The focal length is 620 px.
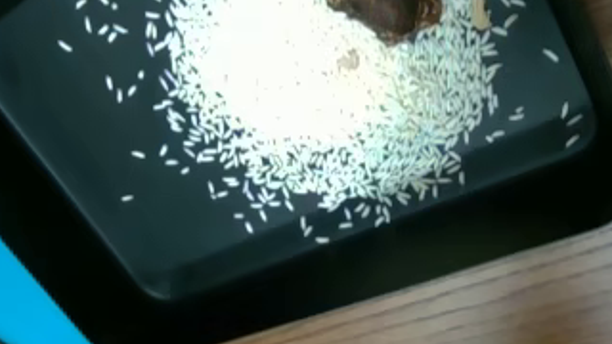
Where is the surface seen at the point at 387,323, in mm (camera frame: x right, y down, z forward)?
(42, 78, 317)

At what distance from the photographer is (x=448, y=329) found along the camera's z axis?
12.17 inches

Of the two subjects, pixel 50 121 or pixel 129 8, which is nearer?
pixel 129 8

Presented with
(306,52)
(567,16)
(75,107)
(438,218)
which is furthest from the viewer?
(75,107)

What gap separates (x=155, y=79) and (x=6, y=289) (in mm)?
187

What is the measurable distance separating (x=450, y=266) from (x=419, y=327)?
0.073m

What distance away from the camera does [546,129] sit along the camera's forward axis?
245mm

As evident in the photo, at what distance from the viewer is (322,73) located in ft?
0.839

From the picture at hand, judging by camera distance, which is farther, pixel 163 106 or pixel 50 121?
pixel 50 121

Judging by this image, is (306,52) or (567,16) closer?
(567,16)

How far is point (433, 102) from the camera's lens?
0.250 metres

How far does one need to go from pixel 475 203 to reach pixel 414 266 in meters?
0.038

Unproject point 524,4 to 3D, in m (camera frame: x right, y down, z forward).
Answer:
(0.080, -0.061, 0.224)

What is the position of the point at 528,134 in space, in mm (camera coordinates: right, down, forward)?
(90, -15, 248)

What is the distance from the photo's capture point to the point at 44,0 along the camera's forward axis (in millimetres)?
273

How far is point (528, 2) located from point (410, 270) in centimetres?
11.7

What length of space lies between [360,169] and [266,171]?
0.044m

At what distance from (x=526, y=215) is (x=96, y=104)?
199 millimetres

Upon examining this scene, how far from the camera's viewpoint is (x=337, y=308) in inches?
10.68

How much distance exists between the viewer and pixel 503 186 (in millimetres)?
260

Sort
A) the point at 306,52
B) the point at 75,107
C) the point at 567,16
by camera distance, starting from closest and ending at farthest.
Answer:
the point at 567,16 → the point at 306,52 → the point at 75,107

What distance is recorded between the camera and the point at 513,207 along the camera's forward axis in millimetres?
254

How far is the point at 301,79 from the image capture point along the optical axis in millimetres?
259
